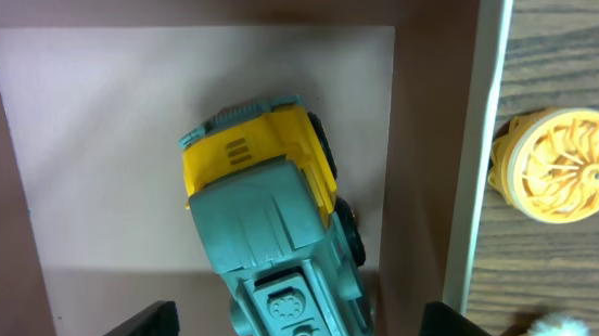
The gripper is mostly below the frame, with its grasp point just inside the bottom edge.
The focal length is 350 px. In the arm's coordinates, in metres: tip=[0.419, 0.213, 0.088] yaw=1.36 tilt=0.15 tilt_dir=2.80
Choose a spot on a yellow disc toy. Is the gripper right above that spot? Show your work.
Yellow disc toy: pixel (562, 153)
Going straight down, the gripper lands at: (291, 281)
Gap right in the image: about 0.119 m
Gap up in the image: about 0.035 m
Image right, in the arm's axes = (cos(yaw), sin(yaw)) = (cos(1.36), sin(1.36)) = (0.209, 0.978)
Image up, in the arm's axes = (-sin(yaw), cos(yaw)) = (-0.978, 0.209)
Move = gap right * image right + gap up * image up = 0.119 * (0.209, 0.978) + 0.035 * (-0.978, 0.209) = (-0.009, 0.124) m
New position = tip + move = (0.419, 0.213) + (-0.009, 0.124) = (0.410, 0.337) m
Distance to move = sqrt((-0.009)^2 + 0.124^2) = 0.124 m
Lined up (within 0.02 m)? 0.124 >= 0.02, so no
